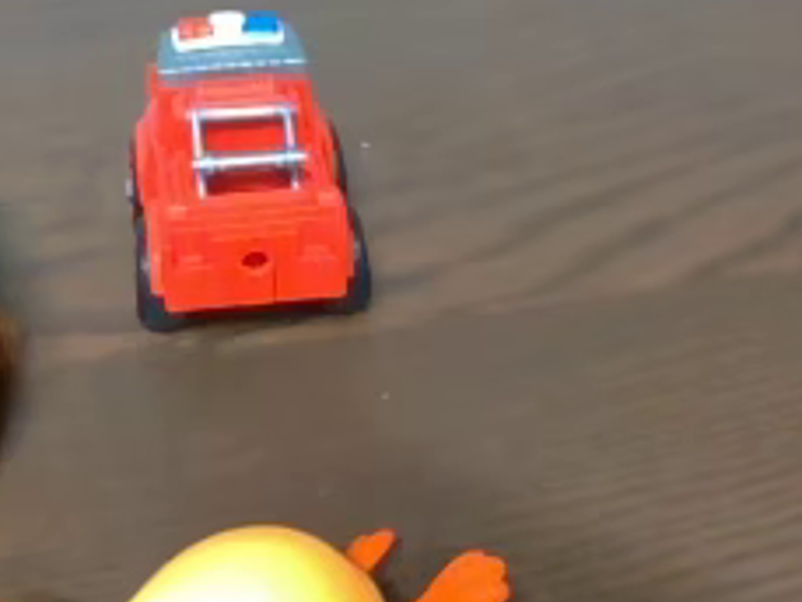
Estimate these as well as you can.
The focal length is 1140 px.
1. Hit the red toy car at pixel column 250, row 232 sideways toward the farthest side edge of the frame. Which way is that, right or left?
right
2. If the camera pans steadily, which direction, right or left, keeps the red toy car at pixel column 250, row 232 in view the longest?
left
